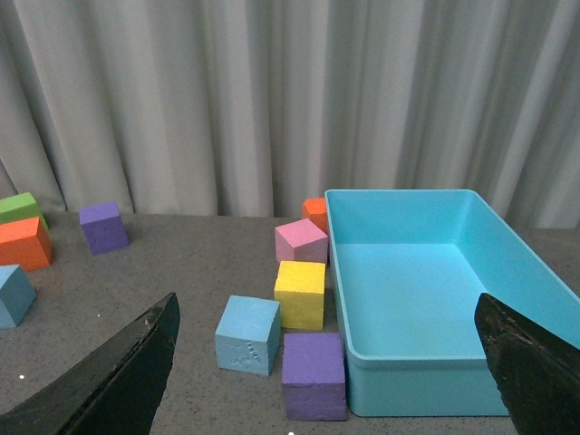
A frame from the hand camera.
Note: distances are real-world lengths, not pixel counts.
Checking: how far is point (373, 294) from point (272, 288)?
147 mm
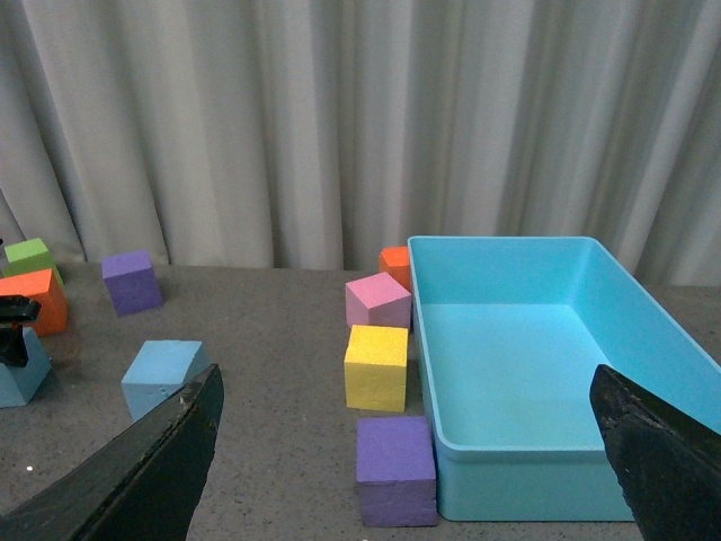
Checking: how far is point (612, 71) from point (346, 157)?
360 mm
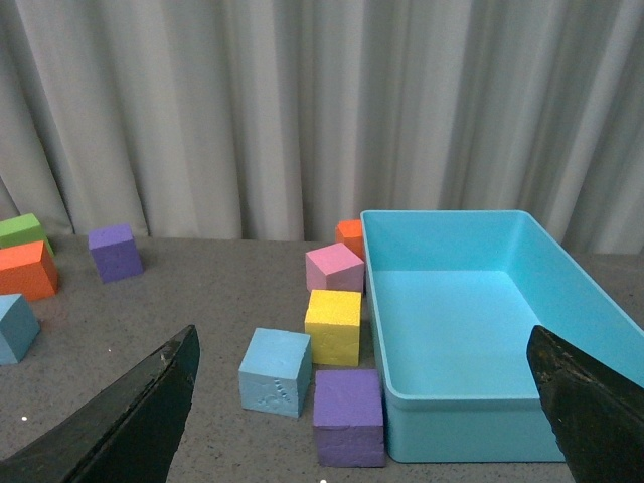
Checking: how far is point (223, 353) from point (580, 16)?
662 mm
